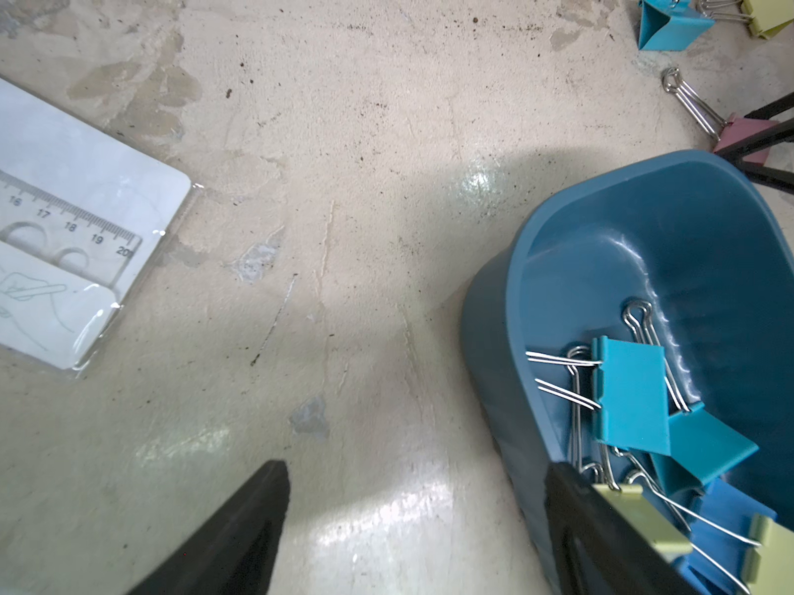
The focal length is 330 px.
To be aimed dead at the ruler, I should move in my camera view up.
To line up with the ruler, the gripper must shift left.
Along the gripper's pointing direction, the ruler lies ahead of the fingertips by 0.055 m.
